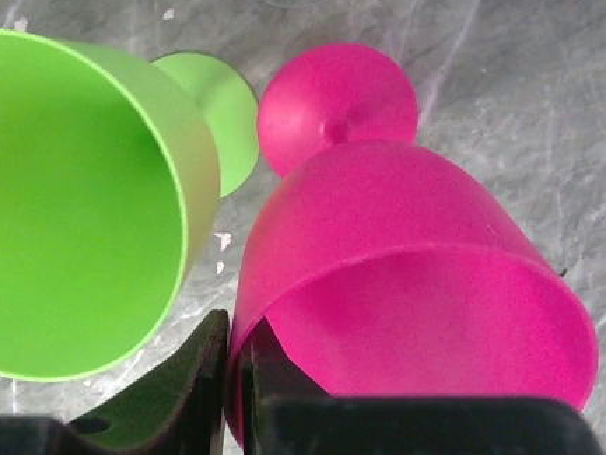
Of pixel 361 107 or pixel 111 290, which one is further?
pixel 361 107

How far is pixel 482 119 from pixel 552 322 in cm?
15.3

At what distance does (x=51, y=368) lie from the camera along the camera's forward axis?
5.30 inches

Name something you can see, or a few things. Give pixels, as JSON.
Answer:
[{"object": "pink wine glass", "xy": [416, 273]}, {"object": "green glass", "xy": [24, 203]}]

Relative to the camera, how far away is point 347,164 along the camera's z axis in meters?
0.14

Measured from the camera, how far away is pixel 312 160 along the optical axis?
0.16 m

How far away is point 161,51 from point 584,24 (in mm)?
193

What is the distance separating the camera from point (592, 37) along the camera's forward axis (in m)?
0.26

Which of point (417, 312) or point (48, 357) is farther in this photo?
point (417, 312)

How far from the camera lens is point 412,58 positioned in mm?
264

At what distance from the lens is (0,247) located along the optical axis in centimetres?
15.8

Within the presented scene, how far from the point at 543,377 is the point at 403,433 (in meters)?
0.12

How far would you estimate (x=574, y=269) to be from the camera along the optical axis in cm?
28.9

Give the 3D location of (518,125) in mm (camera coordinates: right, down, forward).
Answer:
(101, -48, 270)

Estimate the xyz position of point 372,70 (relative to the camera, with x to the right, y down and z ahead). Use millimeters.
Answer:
(30, -69, 250)

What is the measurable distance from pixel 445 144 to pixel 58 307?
0.637 feet

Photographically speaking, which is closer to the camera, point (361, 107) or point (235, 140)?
point (361, 107)

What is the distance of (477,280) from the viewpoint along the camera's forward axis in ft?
0.55
